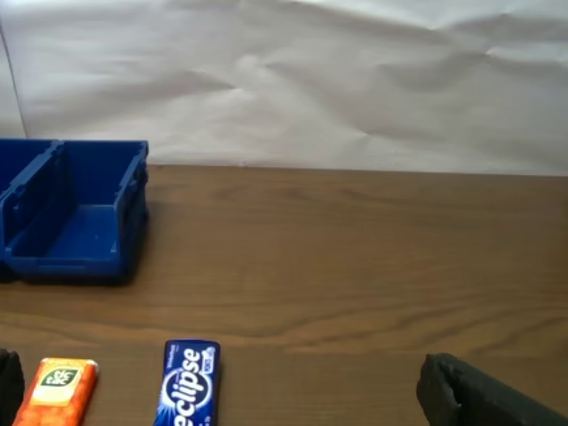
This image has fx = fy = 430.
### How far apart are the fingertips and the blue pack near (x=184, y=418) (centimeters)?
~16 centimeters

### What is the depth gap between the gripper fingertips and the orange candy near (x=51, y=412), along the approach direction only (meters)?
~0.09 meters

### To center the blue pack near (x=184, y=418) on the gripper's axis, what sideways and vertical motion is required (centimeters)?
2 centimeters to the left and 14 centimeters down

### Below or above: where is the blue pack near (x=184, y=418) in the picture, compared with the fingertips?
Below

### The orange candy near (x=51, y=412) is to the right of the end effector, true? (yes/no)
No

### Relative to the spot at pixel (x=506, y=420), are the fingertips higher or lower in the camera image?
Higher

